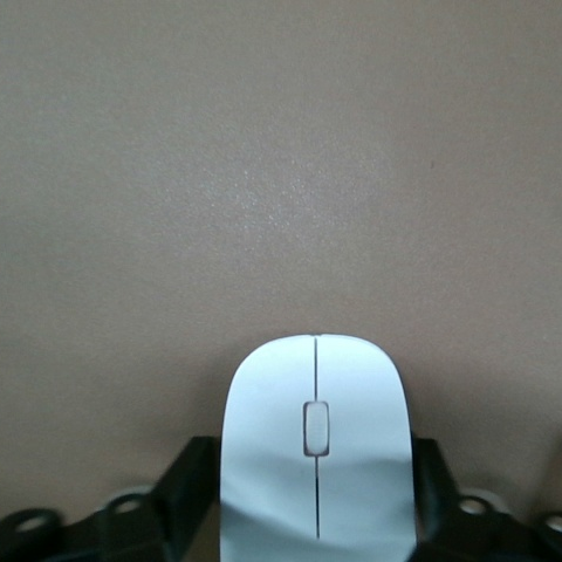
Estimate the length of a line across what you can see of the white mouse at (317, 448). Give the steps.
Physical span ≈ 5.7 cm
Opposite edges: (221, 448), (410, 448)
Apparent span = 410 − 221 = 189 px
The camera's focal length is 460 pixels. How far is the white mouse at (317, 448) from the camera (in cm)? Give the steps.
Distance from the camera = focal length × physical span ÷ apparent span = 460 × 5.7 ÷ 189 = 13.9 cm
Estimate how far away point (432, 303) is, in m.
0.155
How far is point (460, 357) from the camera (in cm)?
15.5
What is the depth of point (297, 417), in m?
0.137
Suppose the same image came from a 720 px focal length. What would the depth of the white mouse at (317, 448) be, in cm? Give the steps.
Distance from the camera = focal length × physical span ÷ apparent span = 720 × 5.7 ÷ 189 = 21.7 cm
